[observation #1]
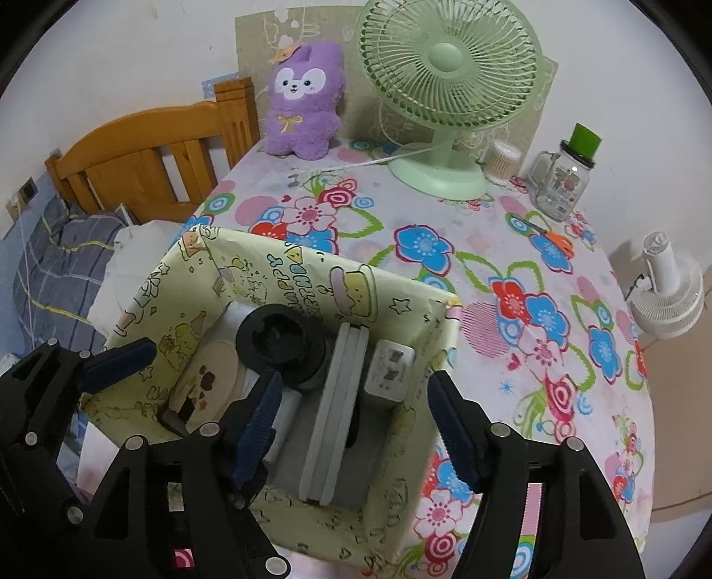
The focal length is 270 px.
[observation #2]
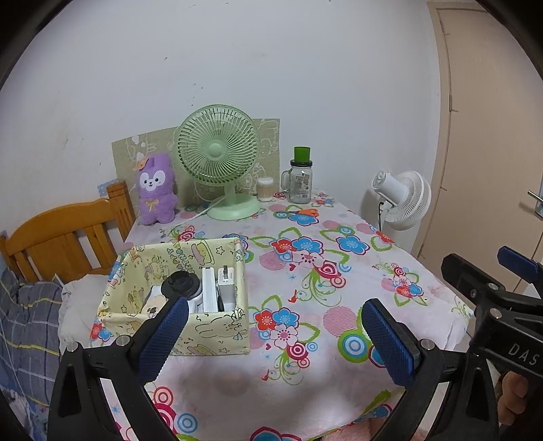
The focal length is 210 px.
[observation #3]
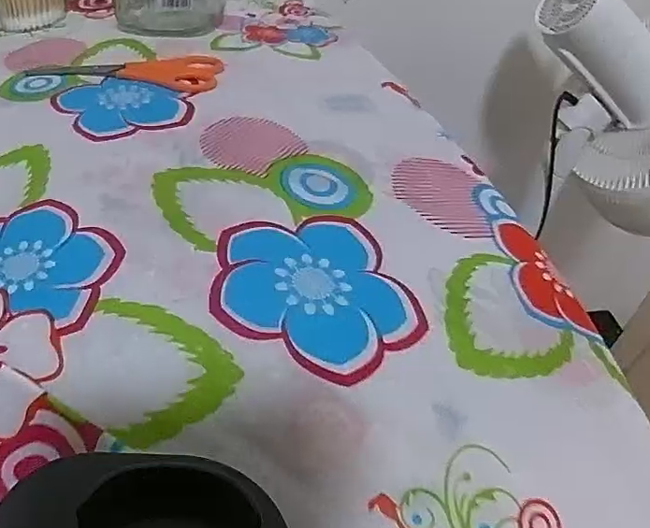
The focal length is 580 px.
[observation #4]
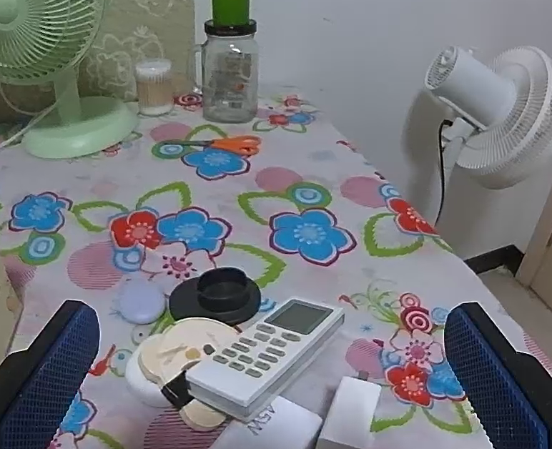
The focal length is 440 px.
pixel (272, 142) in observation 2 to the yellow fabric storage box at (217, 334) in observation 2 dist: 65.8 cm.
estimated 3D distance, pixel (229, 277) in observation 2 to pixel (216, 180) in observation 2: 30.2 cm.
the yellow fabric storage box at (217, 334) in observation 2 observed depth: 21.2 cm.
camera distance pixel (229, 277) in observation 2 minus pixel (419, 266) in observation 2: -8.5 cm.
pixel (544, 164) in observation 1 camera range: 36.1 cm.
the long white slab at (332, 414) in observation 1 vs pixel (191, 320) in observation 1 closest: The long white slab at (332, 414) in observation 1.
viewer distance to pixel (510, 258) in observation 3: 25.7 cm.
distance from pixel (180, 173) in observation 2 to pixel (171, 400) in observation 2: 65.0 cm.
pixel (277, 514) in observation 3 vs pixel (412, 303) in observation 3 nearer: Pixel (277, 514) in observation 3.
